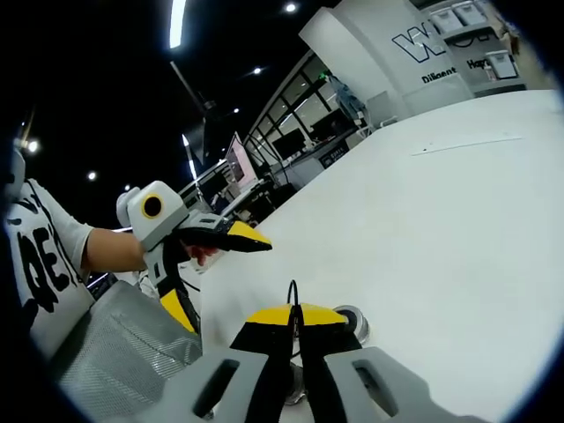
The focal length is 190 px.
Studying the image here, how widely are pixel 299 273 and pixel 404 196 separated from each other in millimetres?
207

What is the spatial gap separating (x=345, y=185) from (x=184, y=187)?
4616 millimetres

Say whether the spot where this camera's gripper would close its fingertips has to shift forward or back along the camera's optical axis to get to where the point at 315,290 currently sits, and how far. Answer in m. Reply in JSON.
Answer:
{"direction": "forward", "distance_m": 0.088}

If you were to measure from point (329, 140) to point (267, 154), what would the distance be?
258.2 centimetres

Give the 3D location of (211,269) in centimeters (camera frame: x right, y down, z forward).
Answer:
(-25.9, 17.5, 55.6)

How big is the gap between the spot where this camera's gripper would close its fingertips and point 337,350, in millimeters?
72

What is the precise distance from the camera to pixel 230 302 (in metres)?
0.30

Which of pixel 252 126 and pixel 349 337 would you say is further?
pixel 252 126

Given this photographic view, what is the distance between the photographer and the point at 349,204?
0.36m

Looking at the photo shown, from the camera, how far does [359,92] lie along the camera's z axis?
1.80m

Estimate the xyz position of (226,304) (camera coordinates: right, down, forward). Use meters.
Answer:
(-0.119, 0.165, 0.305)

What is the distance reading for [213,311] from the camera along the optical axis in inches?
11.96

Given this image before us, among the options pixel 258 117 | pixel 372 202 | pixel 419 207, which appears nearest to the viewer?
pixel 419 207

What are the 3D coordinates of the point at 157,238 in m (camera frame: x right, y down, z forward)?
(-0.158, 0.027, 0.180)

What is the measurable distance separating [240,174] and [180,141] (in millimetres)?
3240

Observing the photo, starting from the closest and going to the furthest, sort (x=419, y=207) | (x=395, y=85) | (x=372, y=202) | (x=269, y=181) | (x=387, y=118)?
1. (x=419, y=207)
2. (x=372, y=202)
3. (x=269, y=181)
4. (x=395, y=85)
5. (x=387, y=118)

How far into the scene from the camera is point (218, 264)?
0.54 meters

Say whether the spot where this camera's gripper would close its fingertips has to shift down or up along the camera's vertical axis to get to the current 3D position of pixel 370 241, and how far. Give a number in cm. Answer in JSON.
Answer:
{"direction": "up", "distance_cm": 2.8}

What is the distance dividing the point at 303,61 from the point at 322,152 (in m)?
2.21

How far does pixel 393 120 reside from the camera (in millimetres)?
1668

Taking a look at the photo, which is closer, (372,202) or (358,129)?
(372,202)

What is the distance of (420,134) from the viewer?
441 millimetres

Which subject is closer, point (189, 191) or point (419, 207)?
point (419, 207)

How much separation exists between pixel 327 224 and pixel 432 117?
26.89 inches

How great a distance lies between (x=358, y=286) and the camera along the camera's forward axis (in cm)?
17.8

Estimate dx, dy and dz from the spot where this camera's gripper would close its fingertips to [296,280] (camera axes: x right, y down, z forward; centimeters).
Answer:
(0.5, 3.0, 12.8)

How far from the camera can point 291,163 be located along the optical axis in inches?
94.00
